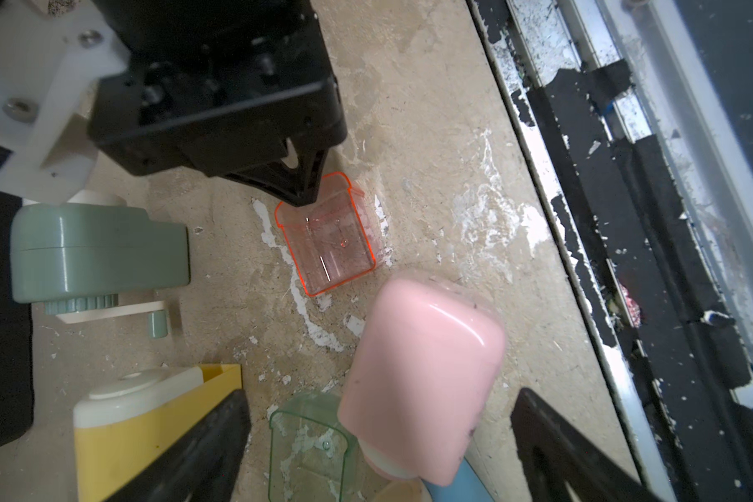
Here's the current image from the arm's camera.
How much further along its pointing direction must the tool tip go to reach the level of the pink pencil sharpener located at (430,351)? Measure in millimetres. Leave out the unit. 15
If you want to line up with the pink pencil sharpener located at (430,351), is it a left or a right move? right
